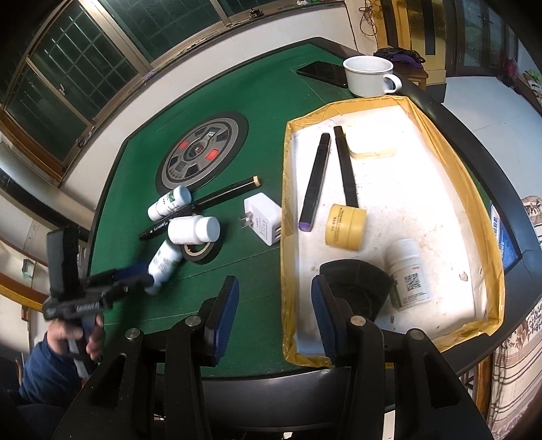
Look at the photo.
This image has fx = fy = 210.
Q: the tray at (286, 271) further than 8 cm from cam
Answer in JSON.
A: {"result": true}
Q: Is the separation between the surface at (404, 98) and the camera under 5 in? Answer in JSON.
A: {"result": false}
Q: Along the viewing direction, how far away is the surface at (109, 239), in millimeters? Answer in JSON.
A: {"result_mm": 394}
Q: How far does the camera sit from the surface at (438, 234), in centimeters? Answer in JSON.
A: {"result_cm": 16.2}
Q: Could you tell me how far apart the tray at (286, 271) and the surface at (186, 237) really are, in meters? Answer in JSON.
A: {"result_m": 0.129}
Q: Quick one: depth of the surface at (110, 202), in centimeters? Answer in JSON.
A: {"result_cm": 48.0}
